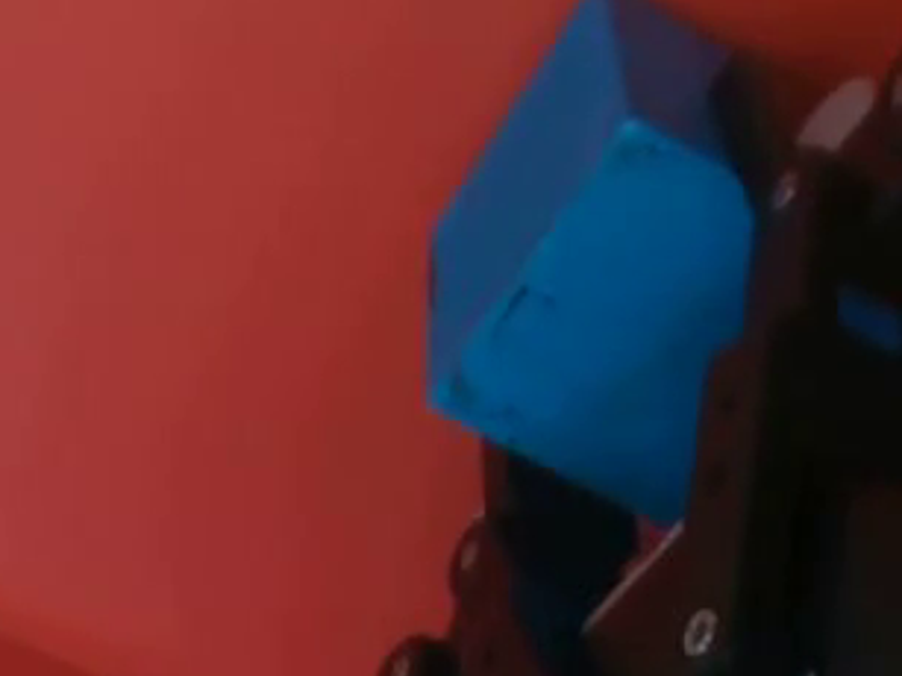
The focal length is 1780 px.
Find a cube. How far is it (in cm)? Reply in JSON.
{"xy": [606, 292], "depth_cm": 23.1}
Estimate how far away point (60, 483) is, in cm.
32.3
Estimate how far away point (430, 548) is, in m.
0.326
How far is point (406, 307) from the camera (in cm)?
29.6
